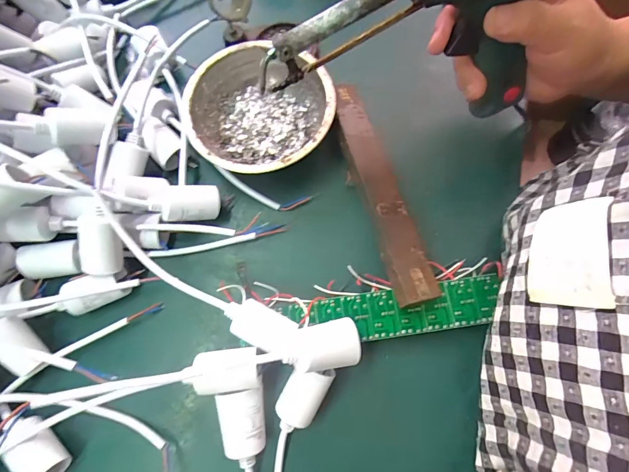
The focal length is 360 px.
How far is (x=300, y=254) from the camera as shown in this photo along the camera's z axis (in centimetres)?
31.2

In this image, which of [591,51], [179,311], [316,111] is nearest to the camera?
[591,51]

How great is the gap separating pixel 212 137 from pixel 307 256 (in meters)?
0.140

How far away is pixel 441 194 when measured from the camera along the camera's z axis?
1.056 feet

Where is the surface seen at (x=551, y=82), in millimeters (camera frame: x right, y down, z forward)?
(171, -110, 258)

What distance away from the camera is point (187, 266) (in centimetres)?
30.7

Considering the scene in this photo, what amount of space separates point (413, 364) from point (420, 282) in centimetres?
6.7

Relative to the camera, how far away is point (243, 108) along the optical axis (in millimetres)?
335

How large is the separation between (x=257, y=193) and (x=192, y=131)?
2.94 inches

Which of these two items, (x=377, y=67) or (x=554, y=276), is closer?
(x=554, y=276)

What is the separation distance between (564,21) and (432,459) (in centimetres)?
29.8

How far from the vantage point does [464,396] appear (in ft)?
0.870

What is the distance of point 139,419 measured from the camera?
0.273 m

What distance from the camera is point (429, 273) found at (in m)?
0.271

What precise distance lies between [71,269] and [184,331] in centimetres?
10.6

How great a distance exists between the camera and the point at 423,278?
0.267 metres

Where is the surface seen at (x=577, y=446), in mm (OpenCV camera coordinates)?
(125, 100, 171)

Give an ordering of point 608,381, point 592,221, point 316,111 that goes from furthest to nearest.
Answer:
point 316,111, point 592,221, point 608,381

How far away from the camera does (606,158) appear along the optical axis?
0.197 m

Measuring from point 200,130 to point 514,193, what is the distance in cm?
28.4

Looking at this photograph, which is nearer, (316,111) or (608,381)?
(608,381)

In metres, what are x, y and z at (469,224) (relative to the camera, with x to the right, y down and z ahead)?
(0.133, -0.010, 0.309)

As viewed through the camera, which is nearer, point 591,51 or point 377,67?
point 591,51
